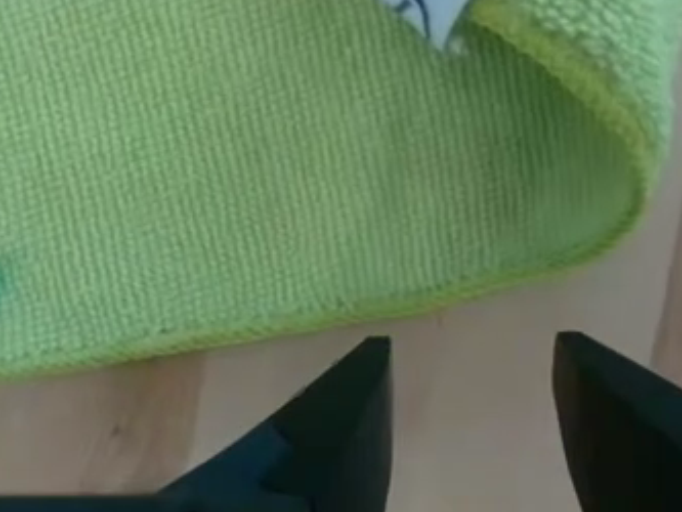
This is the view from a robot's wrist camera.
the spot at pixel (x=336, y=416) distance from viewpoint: 3.0 inches
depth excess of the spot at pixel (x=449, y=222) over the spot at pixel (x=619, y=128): 1.2 inches
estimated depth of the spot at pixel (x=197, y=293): 5.1 inches
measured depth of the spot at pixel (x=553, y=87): 4.6 inches
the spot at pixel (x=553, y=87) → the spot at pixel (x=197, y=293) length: 3.0 inches
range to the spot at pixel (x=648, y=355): 5.0 inches
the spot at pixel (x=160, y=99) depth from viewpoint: 5.0 inches
